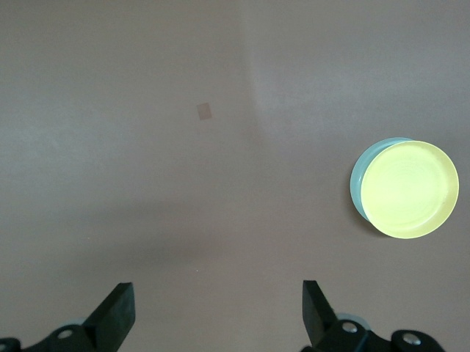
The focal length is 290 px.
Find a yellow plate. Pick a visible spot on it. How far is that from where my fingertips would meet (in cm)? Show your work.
Where the fingertips would meet: pixel (219, 286), depth ≈ 16.4 cm
Yellow plate: pixel (410, 182), depth ≈ 53.5 cm
Forward = object depth - fingertip depth = 53.5 - 16.4 = 37.1 cm
Right of the fingertips ≈ 33.7 cm
Down from the fingertips ≈ -5.5 cm
Distance = √(forward² + right² + down²) = √(37.1² + 33.7² + (-5.5)²) = 50.4 cm
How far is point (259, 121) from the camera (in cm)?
54.9
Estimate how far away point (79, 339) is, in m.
0.10
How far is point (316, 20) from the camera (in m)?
0.53
